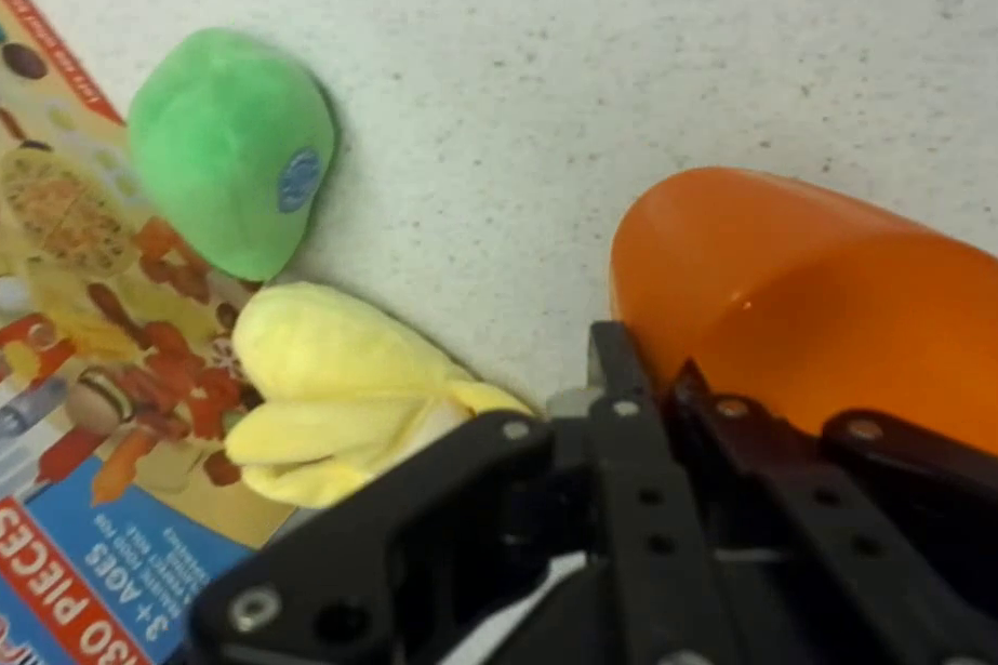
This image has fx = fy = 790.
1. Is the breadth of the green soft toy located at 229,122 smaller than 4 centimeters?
no
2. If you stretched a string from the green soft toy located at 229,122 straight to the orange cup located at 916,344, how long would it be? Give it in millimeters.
~188 millimeters
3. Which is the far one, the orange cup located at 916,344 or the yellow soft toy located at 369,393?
the yellow soft toy
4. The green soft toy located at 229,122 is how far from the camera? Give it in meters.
~0.233 meters
